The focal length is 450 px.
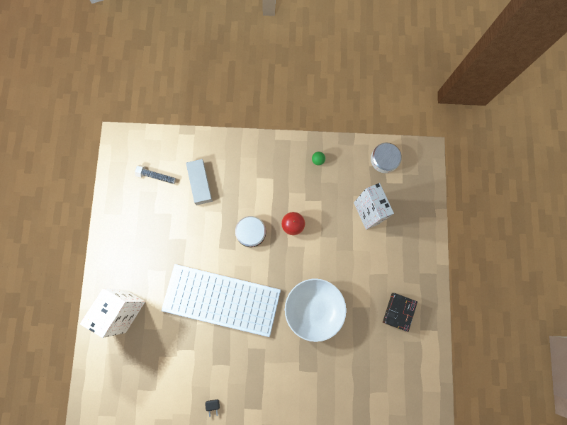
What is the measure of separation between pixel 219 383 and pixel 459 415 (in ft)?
4.629

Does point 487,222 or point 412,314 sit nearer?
point 412,314

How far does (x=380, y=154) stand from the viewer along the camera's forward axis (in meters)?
1.286

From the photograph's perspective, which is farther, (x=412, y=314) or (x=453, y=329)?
(x=453, y=329)

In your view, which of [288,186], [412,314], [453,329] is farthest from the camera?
[453,329]

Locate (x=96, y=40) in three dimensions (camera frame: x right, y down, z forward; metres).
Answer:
(-0.994, -0.915, 2.381)

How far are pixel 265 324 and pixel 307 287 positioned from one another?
15.3cm

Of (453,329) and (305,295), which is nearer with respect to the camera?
(305,295)

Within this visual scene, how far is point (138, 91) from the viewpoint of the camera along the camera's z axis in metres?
2.333

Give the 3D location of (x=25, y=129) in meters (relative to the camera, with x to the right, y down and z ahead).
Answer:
(-1.310, -0.420, 2.275)

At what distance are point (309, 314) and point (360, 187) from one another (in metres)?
0.391

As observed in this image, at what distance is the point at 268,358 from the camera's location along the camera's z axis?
1.203m

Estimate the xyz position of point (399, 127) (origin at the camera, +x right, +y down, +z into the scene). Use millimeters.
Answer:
(605, -442, 2336)

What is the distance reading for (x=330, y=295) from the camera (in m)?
1.225

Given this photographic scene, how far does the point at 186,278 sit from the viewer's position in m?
1.220

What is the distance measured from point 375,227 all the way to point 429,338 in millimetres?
336

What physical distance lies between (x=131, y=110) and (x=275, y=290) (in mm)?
1519

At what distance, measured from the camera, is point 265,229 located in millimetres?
1237

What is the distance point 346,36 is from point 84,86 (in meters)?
1.415

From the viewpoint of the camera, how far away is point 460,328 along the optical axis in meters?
2.148

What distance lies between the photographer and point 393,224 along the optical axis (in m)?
1.284

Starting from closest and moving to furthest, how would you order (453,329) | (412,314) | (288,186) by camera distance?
1. (412,314)
2. (288,186)
3. (453,329)

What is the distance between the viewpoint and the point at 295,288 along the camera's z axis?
1.206 metres
